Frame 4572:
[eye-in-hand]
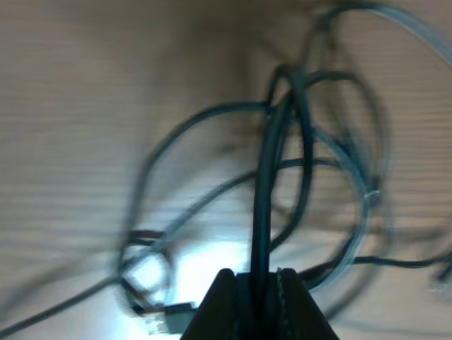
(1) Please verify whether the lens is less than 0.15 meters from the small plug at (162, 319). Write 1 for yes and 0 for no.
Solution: 0
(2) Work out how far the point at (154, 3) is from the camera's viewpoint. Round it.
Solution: The depth is 0.21 meters.
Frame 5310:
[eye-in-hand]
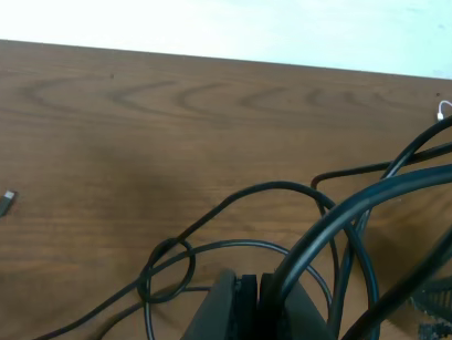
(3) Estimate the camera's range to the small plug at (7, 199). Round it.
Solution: The camera is 0.41 meters from the small plug at (7, 199).
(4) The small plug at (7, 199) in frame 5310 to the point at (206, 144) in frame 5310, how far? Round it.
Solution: Straight line: 0.25 meters.
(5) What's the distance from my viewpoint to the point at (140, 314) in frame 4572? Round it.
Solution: I'd say 0.24 meters.
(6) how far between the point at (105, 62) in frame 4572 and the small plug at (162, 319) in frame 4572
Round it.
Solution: My estimate is 0.16 meters.
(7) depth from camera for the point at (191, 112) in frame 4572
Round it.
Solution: The depth is 0.22 meters.
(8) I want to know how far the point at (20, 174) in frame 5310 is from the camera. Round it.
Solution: Estimated at 0.44 meters.
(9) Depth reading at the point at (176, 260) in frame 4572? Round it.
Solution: Roughly 0.23 meters.
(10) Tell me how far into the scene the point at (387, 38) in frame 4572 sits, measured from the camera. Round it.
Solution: Roughly 0.23 meters from the viewpoint.
